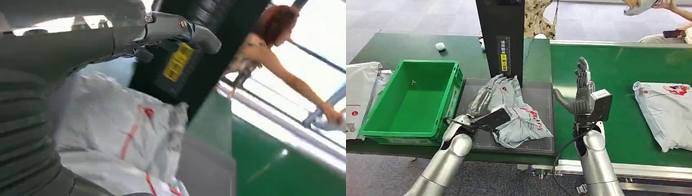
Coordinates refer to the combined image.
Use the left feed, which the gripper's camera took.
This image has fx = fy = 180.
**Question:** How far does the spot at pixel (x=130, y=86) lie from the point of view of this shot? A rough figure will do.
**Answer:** 33 cm.

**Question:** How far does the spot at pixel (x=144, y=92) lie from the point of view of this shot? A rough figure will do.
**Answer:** 33 cm.

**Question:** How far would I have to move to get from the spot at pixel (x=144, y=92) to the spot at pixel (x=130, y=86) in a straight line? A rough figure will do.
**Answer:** 3 cm.

